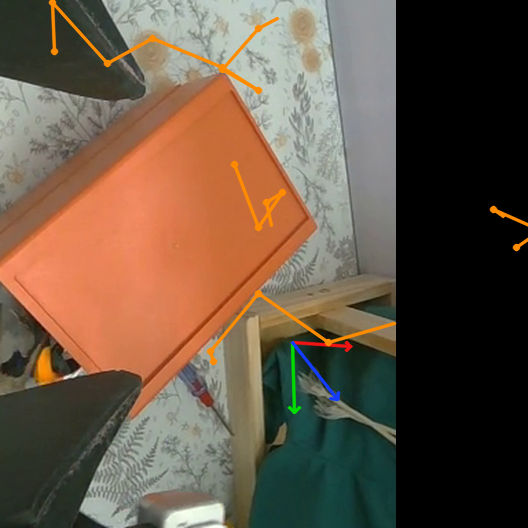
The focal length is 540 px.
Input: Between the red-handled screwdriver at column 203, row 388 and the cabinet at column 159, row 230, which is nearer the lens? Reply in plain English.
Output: Pretty sure it's the cabinet.
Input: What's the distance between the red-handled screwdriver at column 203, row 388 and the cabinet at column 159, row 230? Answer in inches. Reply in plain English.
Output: Approximately 10.4 inches.
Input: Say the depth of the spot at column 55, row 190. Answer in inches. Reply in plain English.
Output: 16.9 inches from the camera.
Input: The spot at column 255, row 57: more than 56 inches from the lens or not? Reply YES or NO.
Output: NO.
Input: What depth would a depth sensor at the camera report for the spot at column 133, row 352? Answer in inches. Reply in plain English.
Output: Roughly 16.4 inches.
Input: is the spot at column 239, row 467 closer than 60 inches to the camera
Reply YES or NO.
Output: YES.
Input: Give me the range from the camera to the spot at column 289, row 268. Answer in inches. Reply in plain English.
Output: Depth: 26.3 inches.
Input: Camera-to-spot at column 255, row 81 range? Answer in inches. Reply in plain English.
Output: Its depth is about 23.7 inches.
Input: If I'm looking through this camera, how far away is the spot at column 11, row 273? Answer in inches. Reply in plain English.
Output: Roughly 14.2 inches from the viewpoint.
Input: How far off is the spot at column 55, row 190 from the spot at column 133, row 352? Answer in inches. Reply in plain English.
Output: Close to 5.6 inches.
